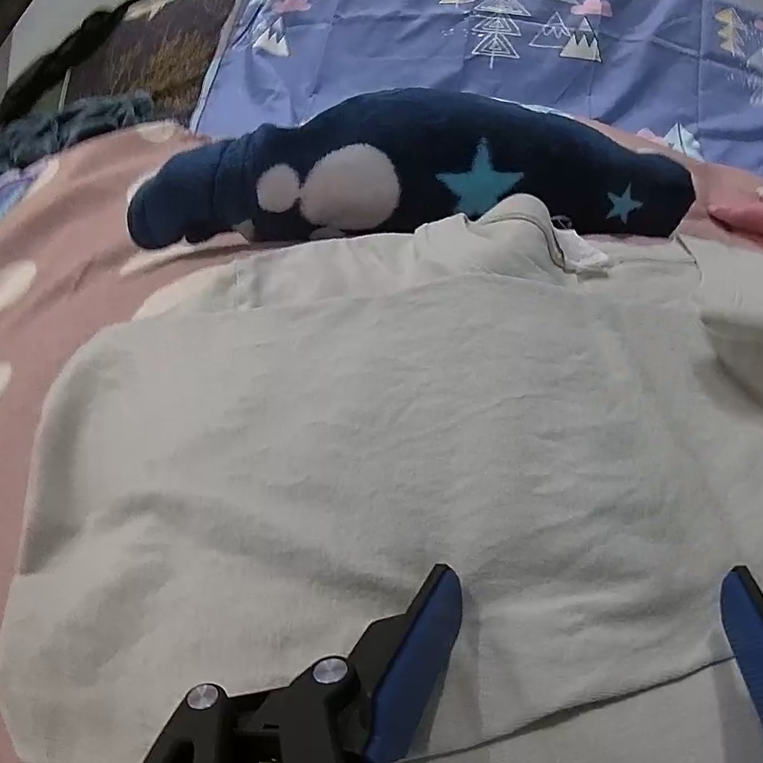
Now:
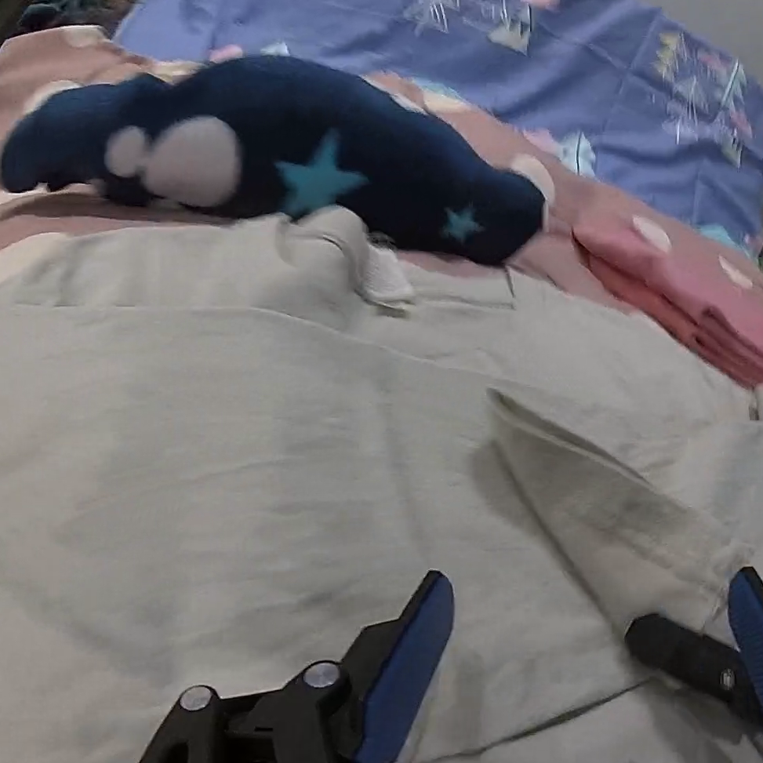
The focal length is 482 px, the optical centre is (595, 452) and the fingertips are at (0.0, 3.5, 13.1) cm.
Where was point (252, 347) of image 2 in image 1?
[481, 306]
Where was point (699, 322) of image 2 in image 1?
out of view
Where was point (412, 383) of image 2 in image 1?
[639, 323]
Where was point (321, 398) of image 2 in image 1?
[562, 340]
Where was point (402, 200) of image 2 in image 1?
[565, 189]
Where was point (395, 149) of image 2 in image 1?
[547, 144]
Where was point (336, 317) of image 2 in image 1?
[551, 279]
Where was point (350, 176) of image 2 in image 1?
[509, 176]
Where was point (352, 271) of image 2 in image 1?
[549, 244]
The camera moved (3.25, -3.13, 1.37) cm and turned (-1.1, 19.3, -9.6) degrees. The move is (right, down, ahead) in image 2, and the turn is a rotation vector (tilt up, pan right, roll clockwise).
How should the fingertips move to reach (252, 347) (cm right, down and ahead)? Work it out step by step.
Match in image 1: (481, 306)
Lens distortion: too large to triangulate
Depth ≈ 13.0 cm
Right of the camera ≈ -11.6 cm
Down from the camera ≈ -3.6 cm
Offset = (right, down, depth) - fingertips = (-11.6, -3.6, 13.0) - (0.0, 3.5, 13.1) = (-11.6, -7.1, -0.1) cm
Between the fingers? no
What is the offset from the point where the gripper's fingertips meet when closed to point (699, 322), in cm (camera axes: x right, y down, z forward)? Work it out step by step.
Match in image 1: out of view, so can't triangulate
Depth ≈ 33.2 cm
Right of the camera ≈ 7.5 cm
Down from the camera ≈ -9.4 cm
Offset = (right, down, depth) - fingertips = (7.5, -9.4, 33.2) - (0.0, 3.5, 13.1) = (7.5, -12.9, 20.1) cm
Between the fingers? no
